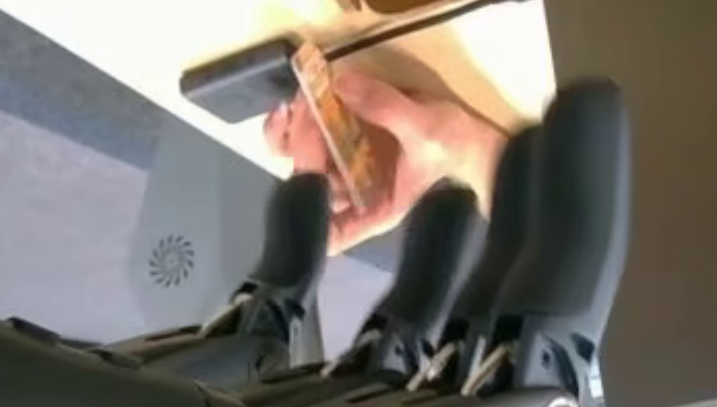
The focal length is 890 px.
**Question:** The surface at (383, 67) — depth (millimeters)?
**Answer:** ~513 millimeters

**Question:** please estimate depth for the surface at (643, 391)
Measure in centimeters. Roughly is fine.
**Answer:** ~26 centimeters

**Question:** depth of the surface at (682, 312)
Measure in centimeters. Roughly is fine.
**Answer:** ~27 centimeters

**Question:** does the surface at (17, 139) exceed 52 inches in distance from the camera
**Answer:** yes

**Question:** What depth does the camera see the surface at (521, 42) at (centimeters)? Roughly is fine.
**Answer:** ~51 centimeters

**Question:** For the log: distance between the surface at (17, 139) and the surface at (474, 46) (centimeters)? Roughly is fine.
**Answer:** ~169 centimeters

